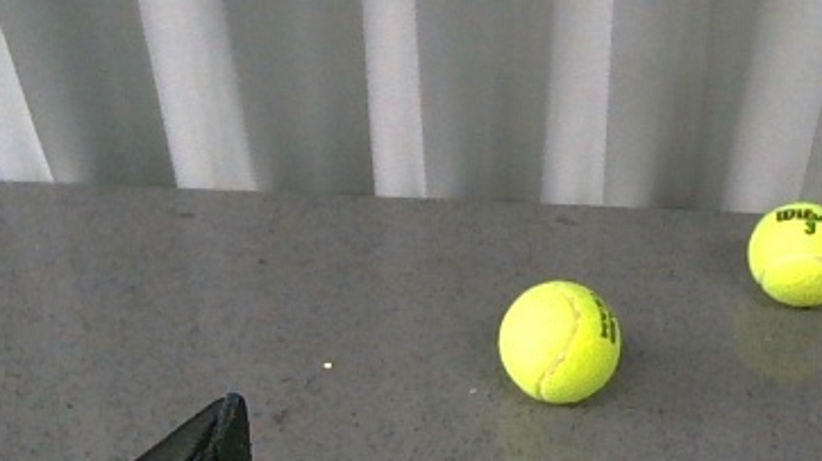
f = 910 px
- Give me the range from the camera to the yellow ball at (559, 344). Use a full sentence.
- Along the camera's viewing axis, the yellow ball at (559, 344) is 48.0 centimetres out.
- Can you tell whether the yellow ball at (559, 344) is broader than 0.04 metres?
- Yes.
